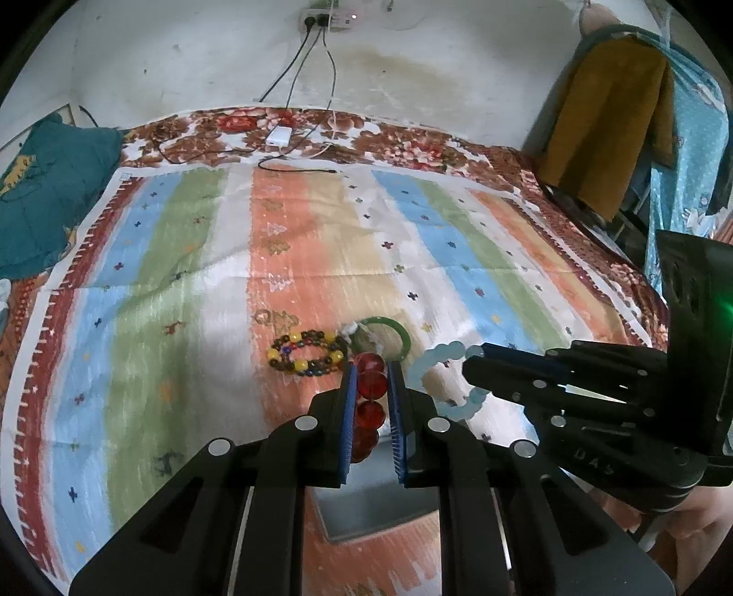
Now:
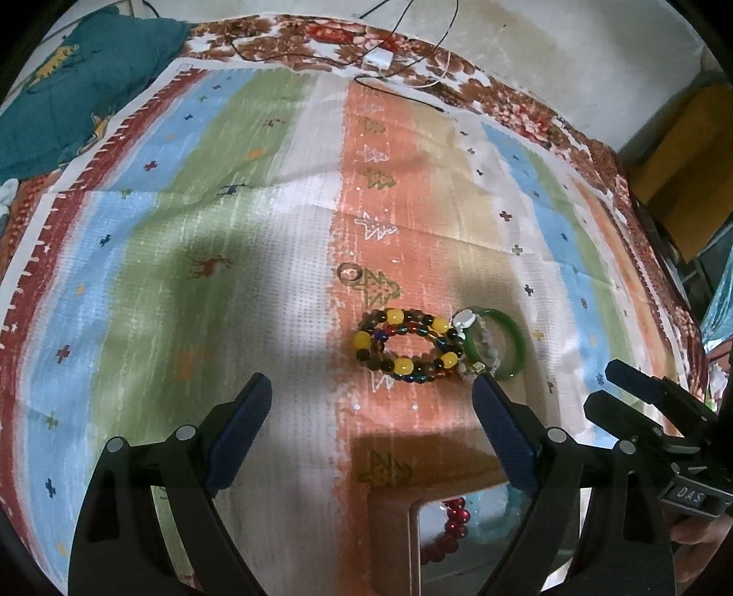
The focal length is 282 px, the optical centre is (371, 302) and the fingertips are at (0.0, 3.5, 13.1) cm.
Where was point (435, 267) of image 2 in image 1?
[325, 298]
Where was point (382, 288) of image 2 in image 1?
[285, 321]
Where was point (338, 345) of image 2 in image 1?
[258, 360]
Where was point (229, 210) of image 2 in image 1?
[179, 290]
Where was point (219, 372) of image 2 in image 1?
[188, 392]
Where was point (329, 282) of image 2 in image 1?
[249, 324]
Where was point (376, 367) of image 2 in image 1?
[283, 369]
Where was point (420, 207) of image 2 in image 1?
[311, 259]
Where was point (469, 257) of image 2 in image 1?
[353, 285]
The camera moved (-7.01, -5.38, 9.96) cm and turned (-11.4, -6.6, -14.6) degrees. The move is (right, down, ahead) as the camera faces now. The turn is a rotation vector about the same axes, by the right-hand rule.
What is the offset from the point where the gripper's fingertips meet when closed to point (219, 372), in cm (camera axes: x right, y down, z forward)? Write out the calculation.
In image 1: (188, 392)
Lens distortion: large, but it has little effect on this depth
Without the rotation = (188, 392) rotated by (11.4, 6.6, 14.6) degrees = (227, 290)
Disparity in y = 290 - 372 = -82 px
Pixels from centre = 290 - 302 = -12 px
Depth = (focal length × move down - pixels from centre × move ahead) / disparity = (282 × (-5.38) - (-12) × 9.96) / (-82) = (-1517.16 - (-119.52)) / (-82) = -1397.64 / (-82) = 17.0 cm
Right of the camera ≈ -10.4 cm
Down from the camera ≈ 4.8 cm
From the fingertips = (right, down, depth) - fingertips = (-10.4, 4.8, 17.0) - (0.0, 3.5, 13.1) = (-10.4, 1.3, 3.9) cm
Would the fingertips close on that exact spot? no
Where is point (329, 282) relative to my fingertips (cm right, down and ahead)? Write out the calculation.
In image 1: (249, 324)
Lens distortion: small
Without the rotation = (249, 324) rotated by (11.4, 6.6, 14.6) degrees = (290, 242)
Disparity in y = 242 - 282 = -40 px
Pixels from centre = 242 - 302 = -60 px
Depth = (focal length × move down - pixels from centre × move ahead) / disparity = (282 × (-5.38) - (-60) × 9.96) / (-40) = (-1517.16 - (-597.6)) / (-40) = -919.56 / (-40) = 23.0 cm
Right of the camera = (x - centre x) × depth / focal length = (329 - 371) × 23.0 / 282 = -3.4 cm
Down from the camera = (y - centre y) × depth / focal length = (282 - 302) × 23.0 / 282 = -1.6 cm
From the fingertips = (right, down, depth) - fingertips = (-3.4, -1.6, 23.0) - (0.0, 3.5, 13.1) = (-3.4, -5.1, 9.9) cm
Would the fingertips close on that exact spot? no
